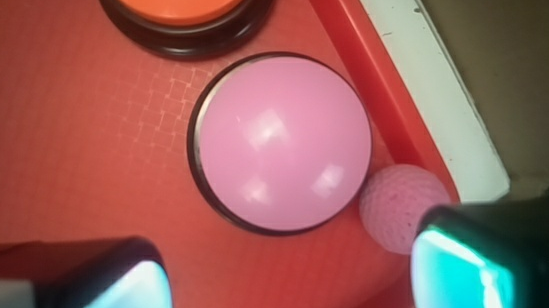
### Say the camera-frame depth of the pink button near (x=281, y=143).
roughly 13.0cm

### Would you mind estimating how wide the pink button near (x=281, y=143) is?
roughly 7.3cm

